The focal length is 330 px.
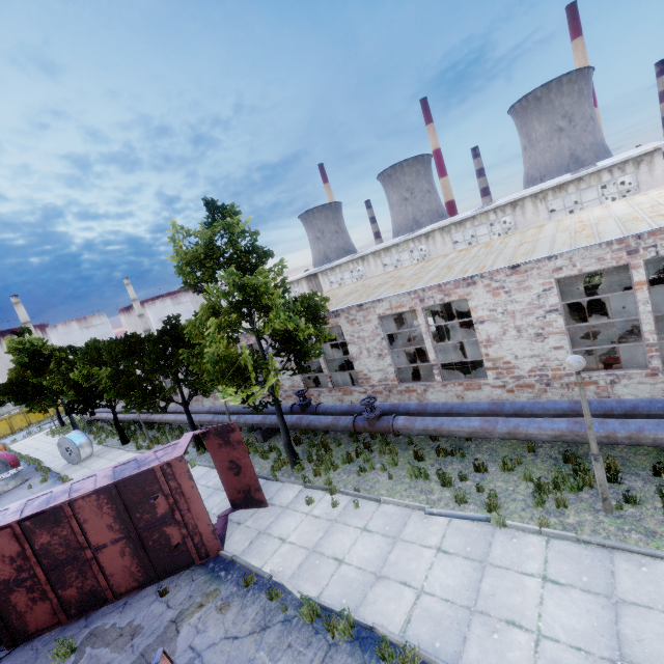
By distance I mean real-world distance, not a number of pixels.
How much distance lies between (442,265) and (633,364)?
7.79 meters

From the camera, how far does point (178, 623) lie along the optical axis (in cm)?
760

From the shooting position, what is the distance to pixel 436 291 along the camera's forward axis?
12.2 metres

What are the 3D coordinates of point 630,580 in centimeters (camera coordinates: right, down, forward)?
(502, 418, 558)

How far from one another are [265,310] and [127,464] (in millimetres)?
5994

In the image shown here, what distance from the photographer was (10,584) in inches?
325

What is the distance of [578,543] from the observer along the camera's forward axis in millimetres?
6465

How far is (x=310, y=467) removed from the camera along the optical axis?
40.5 ft

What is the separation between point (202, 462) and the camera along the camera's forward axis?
16.0 m

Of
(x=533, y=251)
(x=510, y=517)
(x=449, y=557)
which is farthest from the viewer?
(x=533, y=251)

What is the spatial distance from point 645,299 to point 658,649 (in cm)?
789

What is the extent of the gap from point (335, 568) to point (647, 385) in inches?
391

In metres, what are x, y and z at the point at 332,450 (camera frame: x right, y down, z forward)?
(0.02, 4.63, 12.93)

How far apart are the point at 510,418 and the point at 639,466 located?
276cm

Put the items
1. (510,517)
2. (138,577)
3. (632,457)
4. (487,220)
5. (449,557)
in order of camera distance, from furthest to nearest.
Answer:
(487,220) > (138,577) > (632,457) > (510,517) > (449,557)

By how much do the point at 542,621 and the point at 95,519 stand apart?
10020 millimetres

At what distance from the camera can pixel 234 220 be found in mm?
10477

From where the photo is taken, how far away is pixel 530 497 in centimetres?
788

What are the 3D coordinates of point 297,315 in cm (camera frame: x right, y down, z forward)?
(-121, -56, 1159)

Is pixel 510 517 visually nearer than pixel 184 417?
Yes

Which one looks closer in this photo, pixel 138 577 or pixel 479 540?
pixel 479 540

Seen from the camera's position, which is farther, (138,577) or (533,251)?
(533,251)

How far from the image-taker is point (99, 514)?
28.1 ft
